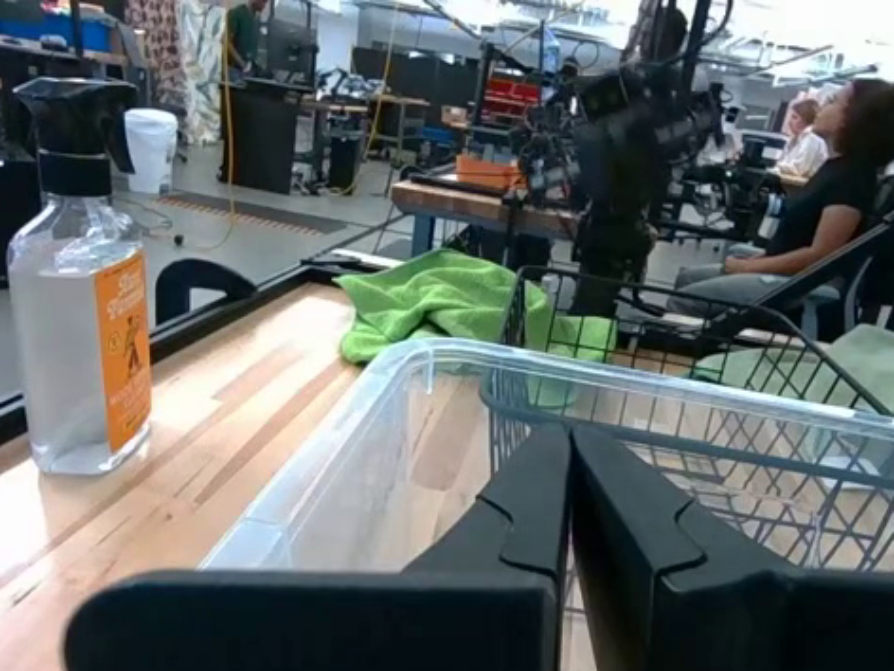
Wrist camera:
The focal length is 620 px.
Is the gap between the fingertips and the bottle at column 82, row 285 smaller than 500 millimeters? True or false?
true
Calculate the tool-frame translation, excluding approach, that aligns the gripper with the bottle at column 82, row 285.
left by 24.6 centimeters, down by 2.6 centimeters
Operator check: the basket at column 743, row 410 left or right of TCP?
right
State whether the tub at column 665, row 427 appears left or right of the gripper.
right
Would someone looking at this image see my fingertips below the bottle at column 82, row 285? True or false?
true
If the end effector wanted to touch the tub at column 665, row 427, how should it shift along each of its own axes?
right by 5.3 centimeters, down by 6.6 centimeters, forward by 13.8 centimeters
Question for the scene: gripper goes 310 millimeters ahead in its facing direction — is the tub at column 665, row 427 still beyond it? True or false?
false
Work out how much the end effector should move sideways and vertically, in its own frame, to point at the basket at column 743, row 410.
right by 8.4 centimeters, down by 5.7 centimeters
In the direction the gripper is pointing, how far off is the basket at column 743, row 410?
~13.6 centimeters
